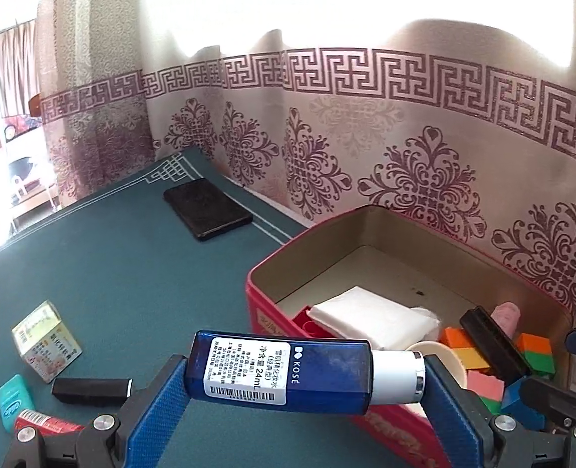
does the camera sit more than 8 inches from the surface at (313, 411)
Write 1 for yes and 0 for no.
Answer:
0
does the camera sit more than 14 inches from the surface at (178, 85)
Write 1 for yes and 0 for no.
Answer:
1
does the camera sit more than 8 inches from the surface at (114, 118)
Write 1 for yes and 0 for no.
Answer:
1
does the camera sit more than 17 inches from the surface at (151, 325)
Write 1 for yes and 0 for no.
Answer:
0
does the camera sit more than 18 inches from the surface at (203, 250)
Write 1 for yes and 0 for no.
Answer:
0
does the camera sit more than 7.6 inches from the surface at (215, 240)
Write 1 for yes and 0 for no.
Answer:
1
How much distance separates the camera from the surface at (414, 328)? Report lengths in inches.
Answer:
7.2
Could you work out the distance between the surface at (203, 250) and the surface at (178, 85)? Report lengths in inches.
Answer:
13.7
